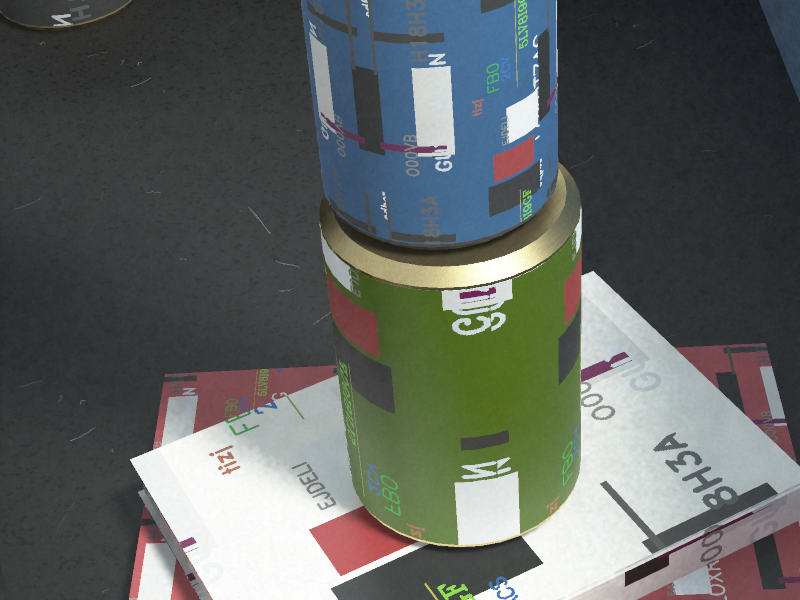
A straight line from the spot at pixel x=563, y=406 to the can @ x=461, y=374 would be 44 mm long.
The camera is separated from the can @ x=461, y=374 by 462 mm.
The camera is separated from the spot at pixel x=36, y=451 by 596 mm.
